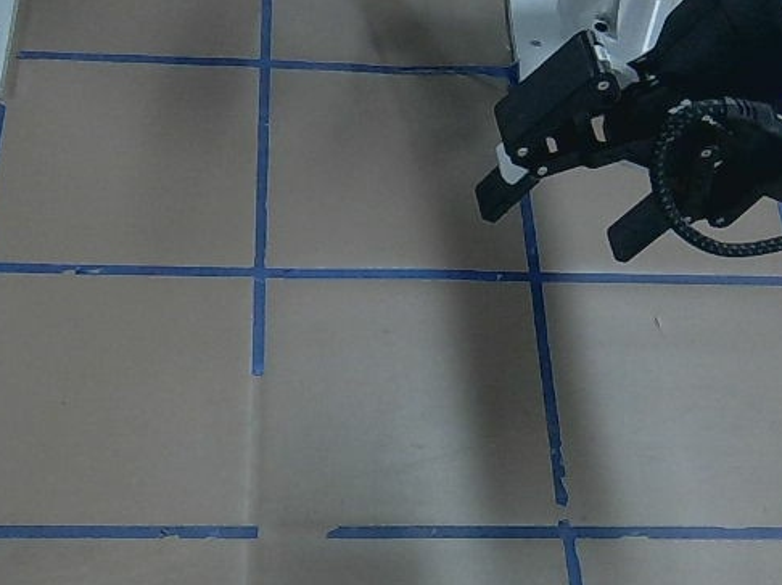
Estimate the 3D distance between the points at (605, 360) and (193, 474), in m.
0.355
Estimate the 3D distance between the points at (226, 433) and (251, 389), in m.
0.043
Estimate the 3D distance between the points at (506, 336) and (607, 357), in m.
0.086
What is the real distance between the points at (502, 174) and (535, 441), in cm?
40.8
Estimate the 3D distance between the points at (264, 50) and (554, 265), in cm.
36.2
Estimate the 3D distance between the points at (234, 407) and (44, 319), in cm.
18.1
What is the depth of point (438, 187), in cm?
102.8
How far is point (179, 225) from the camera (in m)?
0.992
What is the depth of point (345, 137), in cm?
104.9
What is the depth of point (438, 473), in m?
0.880
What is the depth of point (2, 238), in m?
0.979
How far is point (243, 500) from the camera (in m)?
0.862
